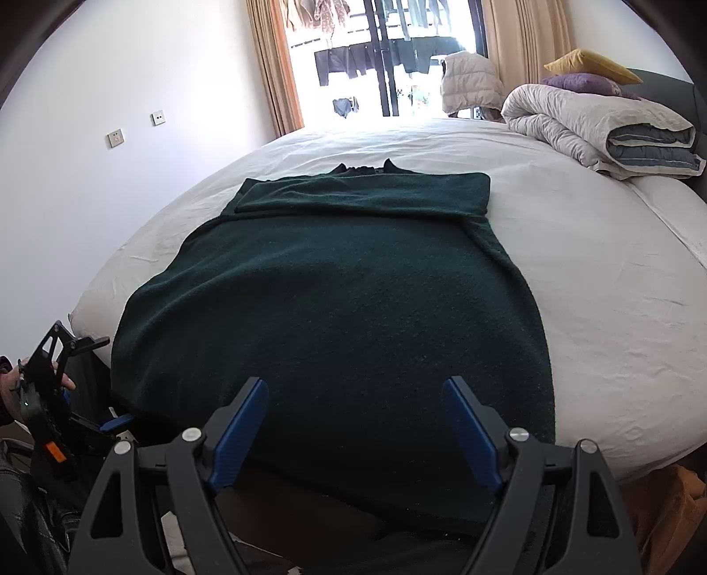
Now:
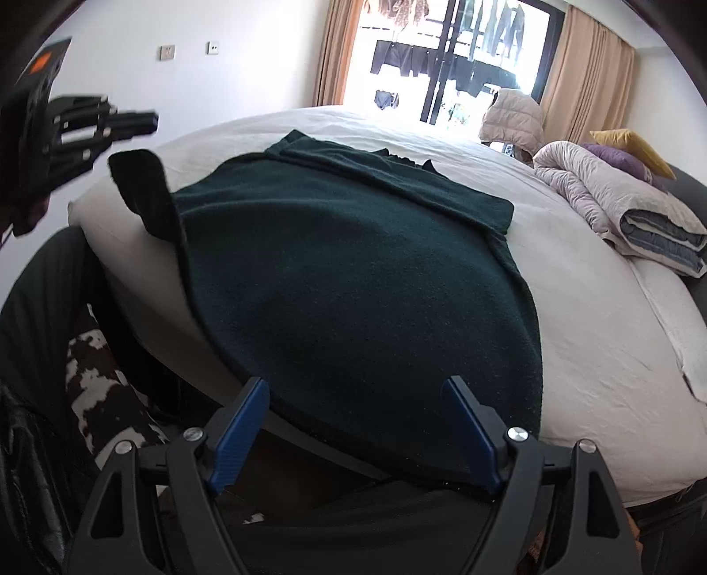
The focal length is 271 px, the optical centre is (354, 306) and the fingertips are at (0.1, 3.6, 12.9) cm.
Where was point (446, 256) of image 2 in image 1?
[415, 271]
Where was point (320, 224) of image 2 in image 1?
[272, 286]
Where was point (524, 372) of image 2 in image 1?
[524, 391]
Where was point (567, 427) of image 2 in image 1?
[593, 428]
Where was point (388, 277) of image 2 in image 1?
[348, 325]
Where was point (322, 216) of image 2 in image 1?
[273, 275]
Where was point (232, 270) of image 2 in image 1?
[202, 361]
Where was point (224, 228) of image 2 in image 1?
[189, 317]
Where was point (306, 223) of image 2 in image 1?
[259, 288]
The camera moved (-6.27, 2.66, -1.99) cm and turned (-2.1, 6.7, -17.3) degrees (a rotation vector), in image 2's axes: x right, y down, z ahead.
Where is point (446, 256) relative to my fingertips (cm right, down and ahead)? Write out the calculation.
Match in image 1: (415, 271)
Lens distortion: too large to triangulate
Depth ≈ 27.7 cm
Right of the camera ≈ 10.0 cm
Down from the camera ≈ -5.4 cm
From the fingertips = (right, down, depth) − fingertips = (10.0, -5.4, 27.7) − (0.1, 3.6, 12.9) = (9.9, -9.0, 14.8) cm
Between the fingers? no
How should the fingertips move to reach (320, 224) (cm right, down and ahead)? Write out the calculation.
Match in image 1: (272, 286)
Lens distortion: small
Without the rotation = (272, 286) rotated by (2.1, -6.7, 17.3) degrees = (248, 246)
Parallax in x = 248 − 320 = -72 px
Pixels from centre = 248 − 354 = -106 px
Depth = (focal length × move right − pixels from centre × move ahead) / parallax = (271 × (-6.27) − (-106) × (-1.99)) / (-72) = (-1699.17 − 210.94) / (-72) = -1910.11 / (-72) = 26.5 cm
Right of the camera ≈ -3.4 cm
Down from the camera ≈ -8.3 cm
From the fingertips = (right, down, depth) − fingertips = (-3.4, -8.3, 26.5) − (0.1, 3.6, 12.9) = (-3.5, -11.9, 13.6) cm
Between the fingers? no
